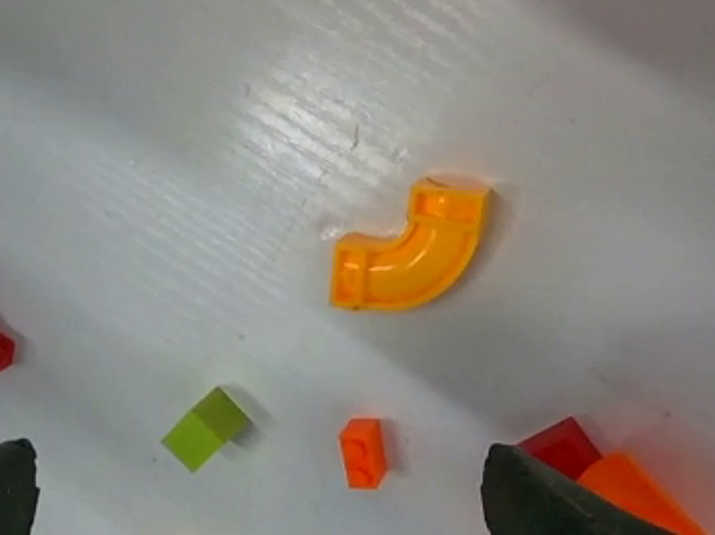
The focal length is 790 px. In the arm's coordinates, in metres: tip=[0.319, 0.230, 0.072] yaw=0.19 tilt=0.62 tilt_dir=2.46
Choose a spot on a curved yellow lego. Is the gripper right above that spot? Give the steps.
Curved yellow lego: pixel (409, 271)
Spot straight below the gripper: (364, 348)
Offset right in the picture ≈ 0.012 m
Offset up in the picture ≈ 0.024 m
Picture right, in the arm's axes = (cos(yaw), sin(yaw)) = (cos(0.19), sin(0.19)) = (0.982, 0.189)
Picture up, in the arm's axes = (-sin(yaw), cos(yaw)) = (-0.189, 0.982)
Move = offset right × picture right + offset up × picture up = 0.012 × (0.982, 0.189) + 0.024 × (-0.189, 0.982) = (0.007, 0.026) m
Target = tip + move = (0.319, 0.230) + (0.007, 0.026) = (0.326, 0.256) m
Length of the move = √(0.007² + 0.026²) = 0.027 m
Lined up (within 0.02 m)? 0.027 ≥ 0.02, so no
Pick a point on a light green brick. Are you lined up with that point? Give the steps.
Light green brick: pixel (217, 417)
Spot straight below the gripper: (364, 348)
Offset right in the picture ≈ -0.038 m
Offset up in the picture ≈ -0.023 m
Picture right, in the arm's axes = (cos(yaw), sin(yaw)) = (cos(0.19), sin(0.19)) = (0.982, 0.189)
Picture up, in the arm's axes = (-sin(yaw), cos(yaw)) = (-0.189, 0.982)
Move = offset right × picture right + offset up × picture up = -0.038 × (0.982, 0.189) + (-0.023) × (-0.189, 0.982) = (-0.033, -0.030) m
Target = tip + move = (0.319, 0.230) + (-0.033, -0.030) = (0.286, 0.200) m
Length of the move = √((-0.033)² + (-0.030)²) = 0.045 m
Lined up (within 0.02 m)? 0.045 ≥ 0.02, so no
